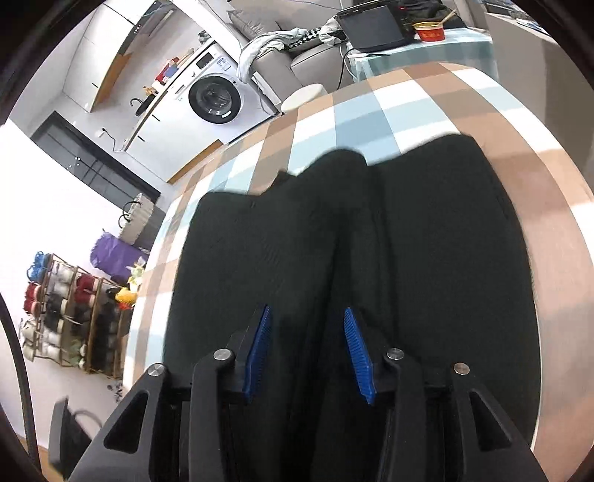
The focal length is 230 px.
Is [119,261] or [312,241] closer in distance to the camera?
[312,241]

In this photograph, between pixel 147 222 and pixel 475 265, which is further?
pixel 147 222

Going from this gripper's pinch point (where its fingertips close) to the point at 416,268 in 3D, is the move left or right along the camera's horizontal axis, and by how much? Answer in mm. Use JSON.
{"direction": "right", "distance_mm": 67}

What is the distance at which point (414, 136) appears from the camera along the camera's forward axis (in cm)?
20.3

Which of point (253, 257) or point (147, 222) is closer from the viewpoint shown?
point (253, 257)

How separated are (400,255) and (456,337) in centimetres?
6.4

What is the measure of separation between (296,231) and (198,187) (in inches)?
16.13

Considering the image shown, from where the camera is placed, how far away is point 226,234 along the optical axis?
0.212 metres

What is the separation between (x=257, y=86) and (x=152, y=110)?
1.348 metres

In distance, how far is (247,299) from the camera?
0.549 ft

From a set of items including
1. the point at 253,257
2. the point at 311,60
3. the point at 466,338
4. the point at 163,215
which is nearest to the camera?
the point at 466,338

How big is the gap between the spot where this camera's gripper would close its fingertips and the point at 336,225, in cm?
7.0

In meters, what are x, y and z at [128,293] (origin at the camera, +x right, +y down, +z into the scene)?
(-0.845, 0.182, 0.827)

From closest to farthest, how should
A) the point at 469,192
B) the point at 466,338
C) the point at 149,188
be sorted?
the point at 466,338
the point at 469,192
the point at 149,188

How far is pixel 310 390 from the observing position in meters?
0.121

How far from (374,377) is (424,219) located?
0.373ft

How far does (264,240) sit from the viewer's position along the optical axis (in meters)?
0.183

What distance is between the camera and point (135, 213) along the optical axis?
1248 millimetres

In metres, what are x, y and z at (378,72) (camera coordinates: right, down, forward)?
(0.287, -0.732, 0.662)

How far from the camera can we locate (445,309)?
4.34 inches

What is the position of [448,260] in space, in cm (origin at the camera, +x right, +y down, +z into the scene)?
(8.6, 0.3, 11.9)

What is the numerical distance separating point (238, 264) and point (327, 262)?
0.260ft

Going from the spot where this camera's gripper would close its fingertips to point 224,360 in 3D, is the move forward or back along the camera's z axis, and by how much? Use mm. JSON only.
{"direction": "back", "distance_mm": 59}

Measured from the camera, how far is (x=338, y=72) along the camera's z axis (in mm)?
1208

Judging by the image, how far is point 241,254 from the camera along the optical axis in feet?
0.625

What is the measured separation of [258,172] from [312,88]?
1293 millimetres

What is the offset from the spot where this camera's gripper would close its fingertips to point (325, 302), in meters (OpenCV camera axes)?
(0.011, -0.007, 0.013)
